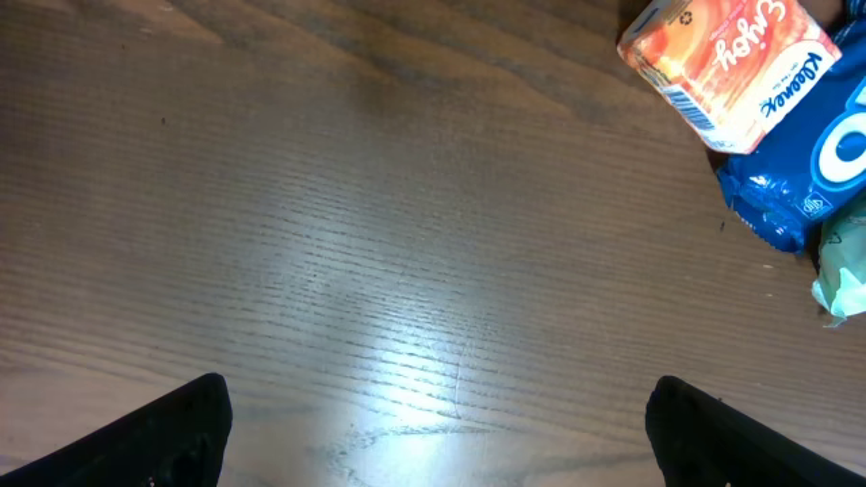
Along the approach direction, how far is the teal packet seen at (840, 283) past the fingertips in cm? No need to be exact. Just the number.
11
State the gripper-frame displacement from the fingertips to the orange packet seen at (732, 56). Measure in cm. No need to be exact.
right by 12, up by 6, forward by 12
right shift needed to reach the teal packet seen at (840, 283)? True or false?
True.
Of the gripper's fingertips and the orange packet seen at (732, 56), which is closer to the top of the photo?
The orange packet seen at (732, 56).
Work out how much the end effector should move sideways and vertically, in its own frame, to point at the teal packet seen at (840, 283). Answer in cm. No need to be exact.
right by 19, down by 4
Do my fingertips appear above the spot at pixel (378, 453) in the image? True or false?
True.
